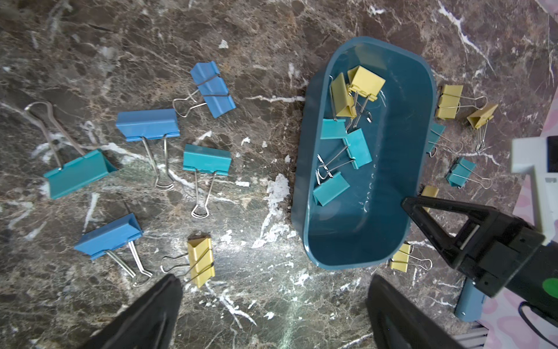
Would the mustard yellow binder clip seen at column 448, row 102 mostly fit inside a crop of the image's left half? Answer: no
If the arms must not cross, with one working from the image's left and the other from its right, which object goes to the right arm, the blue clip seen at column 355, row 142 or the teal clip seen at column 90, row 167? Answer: the blue clip
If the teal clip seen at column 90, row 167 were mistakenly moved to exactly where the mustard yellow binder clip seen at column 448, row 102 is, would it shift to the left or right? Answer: right
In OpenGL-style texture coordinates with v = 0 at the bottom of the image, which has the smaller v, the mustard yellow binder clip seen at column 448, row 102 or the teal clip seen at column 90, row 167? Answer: the teal clip
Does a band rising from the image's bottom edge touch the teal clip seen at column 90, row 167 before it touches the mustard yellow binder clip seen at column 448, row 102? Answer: yes
